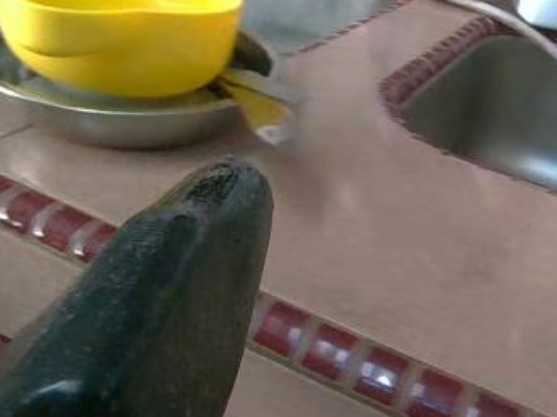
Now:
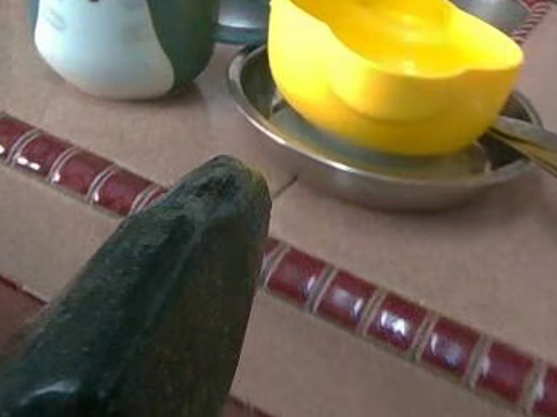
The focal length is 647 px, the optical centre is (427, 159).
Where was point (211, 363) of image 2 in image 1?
on the gripper
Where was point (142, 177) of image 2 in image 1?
out of view
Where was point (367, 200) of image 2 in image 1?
[86, 136]
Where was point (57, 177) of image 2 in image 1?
out of view
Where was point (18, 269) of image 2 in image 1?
out of view
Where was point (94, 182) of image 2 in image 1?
out of view
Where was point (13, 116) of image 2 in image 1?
out of view
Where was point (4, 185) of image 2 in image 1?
out of view
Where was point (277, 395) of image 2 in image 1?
out of view
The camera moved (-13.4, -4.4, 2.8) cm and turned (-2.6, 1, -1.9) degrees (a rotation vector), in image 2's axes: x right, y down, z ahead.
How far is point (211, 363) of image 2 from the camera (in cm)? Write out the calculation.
Match in image 1: it moves with the camera, so can't triangulate
Depth ≈ 7.8 cm
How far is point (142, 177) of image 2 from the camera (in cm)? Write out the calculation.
Match in image 1: out of view, so can't triangulate
Depth ≈ 24.7 cm
